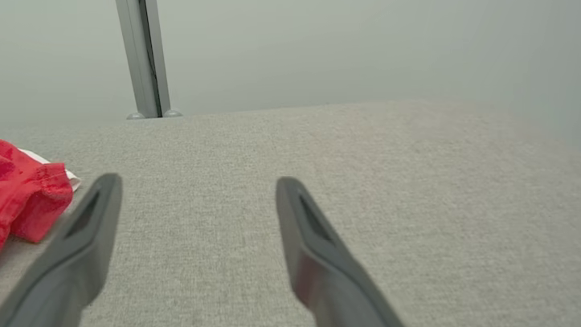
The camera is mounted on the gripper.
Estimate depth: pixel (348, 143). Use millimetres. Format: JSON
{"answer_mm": 362}

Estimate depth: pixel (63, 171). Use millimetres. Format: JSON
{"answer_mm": 225}

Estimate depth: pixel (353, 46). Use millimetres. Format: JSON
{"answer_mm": 691}

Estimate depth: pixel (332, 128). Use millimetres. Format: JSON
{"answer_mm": 392}

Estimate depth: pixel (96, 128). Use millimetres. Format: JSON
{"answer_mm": 389}

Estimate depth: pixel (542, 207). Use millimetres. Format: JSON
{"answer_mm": 294}

